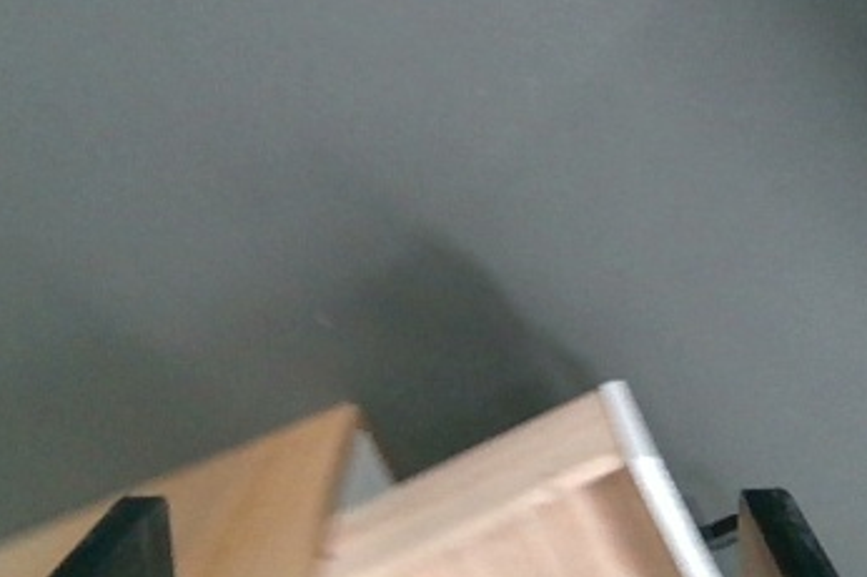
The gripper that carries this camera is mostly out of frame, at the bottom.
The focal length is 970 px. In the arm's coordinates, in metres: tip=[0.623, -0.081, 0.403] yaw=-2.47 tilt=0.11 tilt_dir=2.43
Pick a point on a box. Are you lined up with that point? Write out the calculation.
Box: pixel (191, 545)
Where the gripper would land: (489, 160)
Gap right in the picture ~ -0.158 m
Gap up in the picture ~ -0.183 m
Picture right, in the arm's axes = (cos(yaw), sin(yaw)) = (cos(-2.47), sin(-2.47)) = (-0.783, -0.622)
Picture up, in the arm's axes = (-sin(yaw), cos(yaw)) = (0.622, -0.783)
Move = gap right * picture right + gap up * picture up = -0.158 * (-0.783, -0.622) + (-0.183) * (0.622, -0.783) = (0.010, 0.242) m
Target = tip + move = (0.623, -0.081) + (0.010, 0.242) = (0.633, 0.161) m
Length of the move = sqrt(0.010**2 + 0.242**2) = 0.242 m
Lined up (within 0.02 m)? 0.242 >= 0.02, so no
